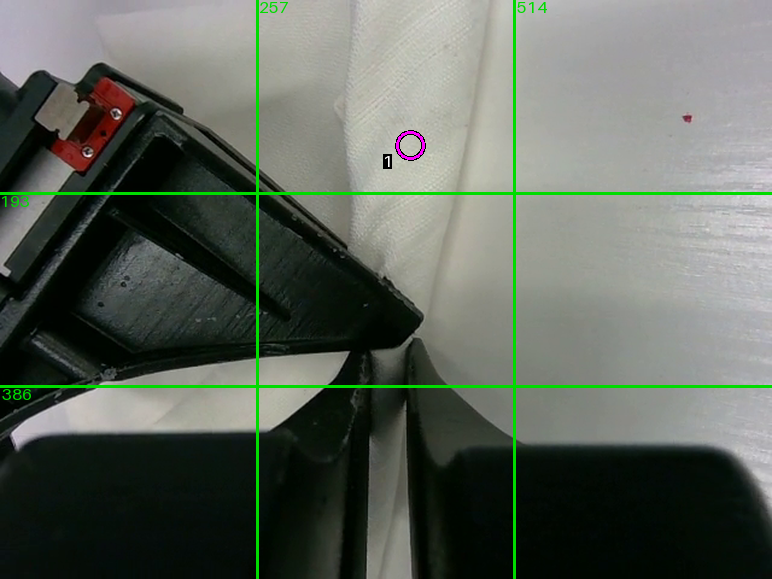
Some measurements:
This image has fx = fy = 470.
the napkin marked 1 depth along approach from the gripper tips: 42 millimeters
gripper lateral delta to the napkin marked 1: right 7 millimeters
